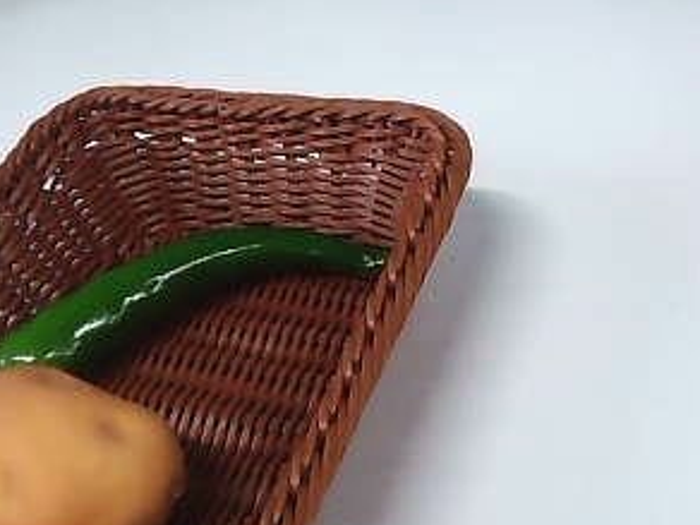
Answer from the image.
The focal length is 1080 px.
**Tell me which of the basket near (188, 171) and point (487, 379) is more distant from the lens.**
The basket near (188, 171).

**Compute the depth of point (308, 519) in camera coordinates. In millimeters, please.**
About 300 millimeters.

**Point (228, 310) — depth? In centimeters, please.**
About 42.8 centimeters.

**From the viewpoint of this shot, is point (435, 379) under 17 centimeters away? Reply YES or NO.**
NO.

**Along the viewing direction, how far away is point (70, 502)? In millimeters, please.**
About 315 millimeters.

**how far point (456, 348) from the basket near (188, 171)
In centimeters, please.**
About 14.0 centimeters.

